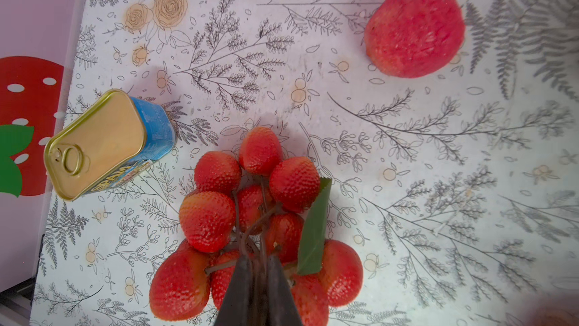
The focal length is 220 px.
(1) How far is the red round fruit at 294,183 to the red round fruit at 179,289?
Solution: 9.1 cm
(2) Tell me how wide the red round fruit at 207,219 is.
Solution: 3.7 cm
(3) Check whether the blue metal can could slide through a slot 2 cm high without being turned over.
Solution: no
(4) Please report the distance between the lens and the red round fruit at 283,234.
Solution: 14.7 cm
